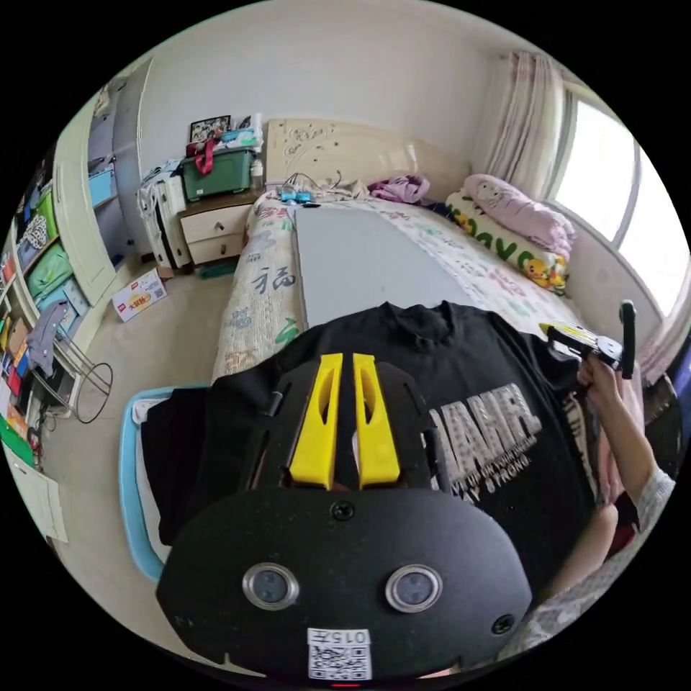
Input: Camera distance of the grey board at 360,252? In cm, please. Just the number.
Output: 62
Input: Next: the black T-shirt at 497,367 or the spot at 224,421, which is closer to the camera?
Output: spot at 224,421
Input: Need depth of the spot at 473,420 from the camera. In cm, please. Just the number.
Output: 29
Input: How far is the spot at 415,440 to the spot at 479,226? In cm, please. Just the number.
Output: 164
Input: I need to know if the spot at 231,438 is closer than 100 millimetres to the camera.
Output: no
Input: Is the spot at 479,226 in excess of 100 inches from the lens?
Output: no
